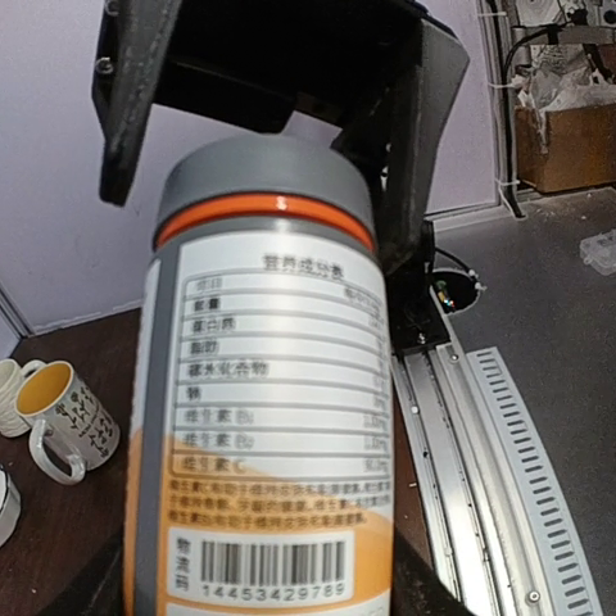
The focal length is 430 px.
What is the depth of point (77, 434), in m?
0.458
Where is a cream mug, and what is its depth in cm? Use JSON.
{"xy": [68, 420], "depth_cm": 44.6}
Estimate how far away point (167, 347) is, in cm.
6.9
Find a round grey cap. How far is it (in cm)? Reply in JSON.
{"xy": [248, 163], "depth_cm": 7.8}
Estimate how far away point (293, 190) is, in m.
0.076
